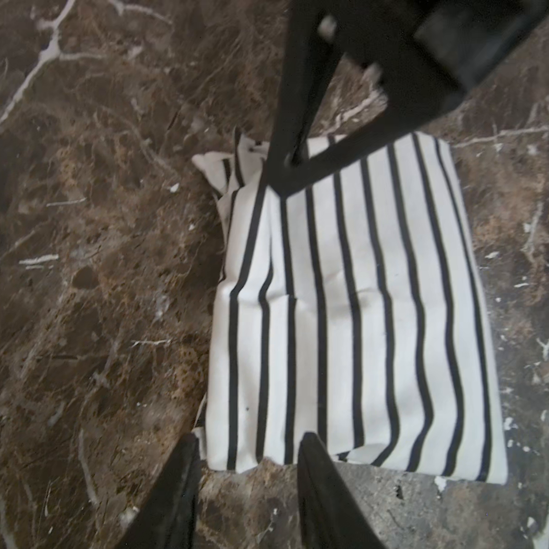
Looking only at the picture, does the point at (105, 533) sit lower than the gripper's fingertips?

yes

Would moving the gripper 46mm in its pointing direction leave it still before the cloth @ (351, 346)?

yes

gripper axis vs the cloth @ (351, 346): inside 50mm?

no

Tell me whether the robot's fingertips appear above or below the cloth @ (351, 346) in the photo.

below

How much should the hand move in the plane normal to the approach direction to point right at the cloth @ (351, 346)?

right: 61mm, then down: 30mm

